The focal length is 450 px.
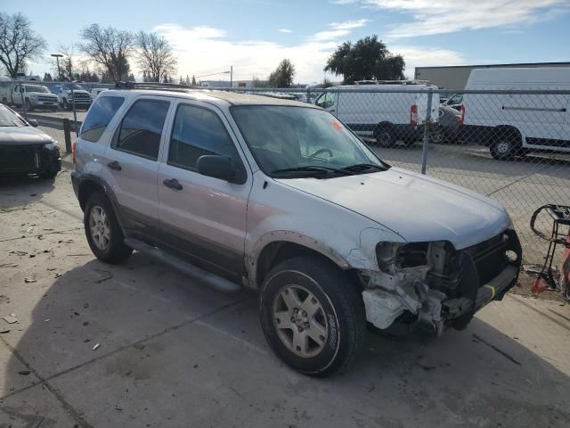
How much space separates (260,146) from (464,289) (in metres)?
1.78

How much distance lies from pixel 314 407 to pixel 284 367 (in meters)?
0.46

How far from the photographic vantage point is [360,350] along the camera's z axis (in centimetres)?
288

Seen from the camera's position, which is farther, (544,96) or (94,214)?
(544,96)

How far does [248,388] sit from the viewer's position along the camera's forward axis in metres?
2.96

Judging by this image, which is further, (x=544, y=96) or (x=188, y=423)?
(x=544, y=96)

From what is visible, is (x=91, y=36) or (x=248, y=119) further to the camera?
(x=91, y=36)

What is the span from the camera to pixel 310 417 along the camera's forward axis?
2713 mm

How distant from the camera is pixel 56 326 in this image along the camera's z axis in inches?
144

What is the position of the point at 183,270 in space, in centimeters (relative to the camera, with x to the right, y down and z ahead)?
(-87, 49, 387)

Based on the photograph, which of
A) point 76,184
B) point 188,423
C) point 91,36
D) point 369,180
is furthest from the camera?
point 91,36

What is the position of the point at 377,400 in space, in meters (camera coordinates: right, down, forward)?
(0.59, 1.20, 2.89)

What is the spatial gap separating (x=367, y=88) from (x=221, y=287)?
14.0 metres

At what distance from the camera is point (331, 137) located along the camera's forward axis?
4125mm

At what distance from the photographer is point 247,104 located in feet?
12.4

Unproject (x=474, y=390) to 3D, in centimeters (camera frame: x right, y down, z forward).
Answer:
(128, 119, 304)

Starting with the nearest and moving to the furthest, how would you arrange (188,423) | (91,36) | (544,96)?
(188,423)
(544,96)
(91,36)

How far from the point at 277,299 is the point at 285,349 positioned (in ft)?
1.18

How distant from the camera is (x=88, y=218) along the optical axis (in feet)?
16.4

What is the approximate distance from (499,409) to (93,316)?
3.17 m

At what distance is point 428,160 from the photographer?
44.2 ft

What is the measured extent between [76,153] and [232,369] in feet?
10.7

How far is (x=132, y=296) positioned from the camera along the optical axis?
4.25m
